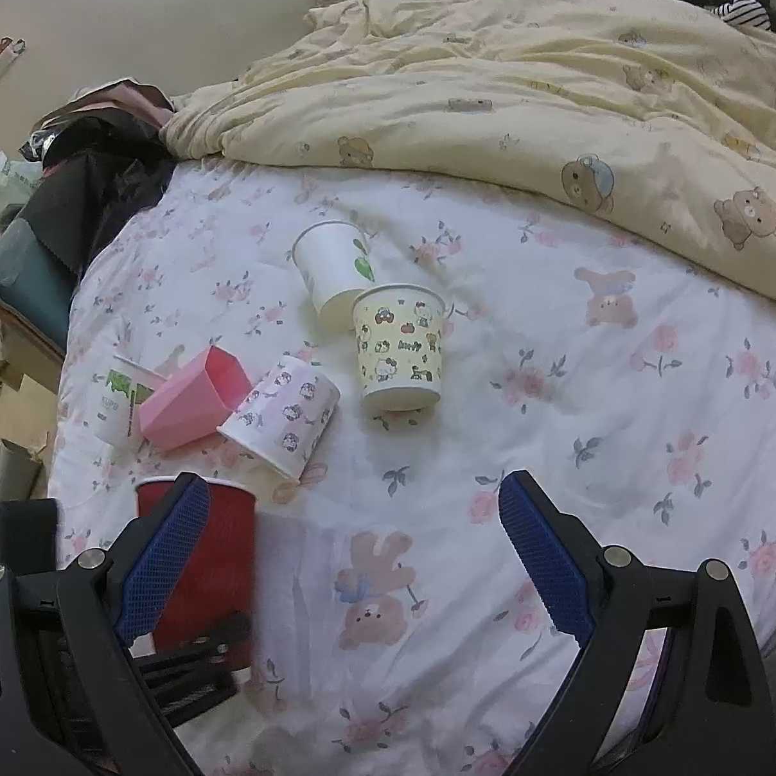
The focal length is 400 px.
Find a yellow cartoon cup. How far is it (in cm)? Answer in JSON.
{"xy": [399, 319], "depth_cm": 25.3}
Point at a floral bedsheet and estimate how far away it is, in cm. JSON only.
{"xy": [678, 412], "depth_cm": 18.7}
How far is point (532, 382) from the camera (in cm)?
25.2
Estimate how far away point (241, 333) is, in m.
0.394
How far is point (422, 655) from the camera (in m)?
0.177
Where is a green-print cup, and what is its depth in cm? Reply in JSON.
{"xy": [114, 421], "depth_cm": 32.2}
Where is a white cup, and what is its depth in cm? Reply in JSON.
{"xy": [328, 252], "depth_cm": 32.4}
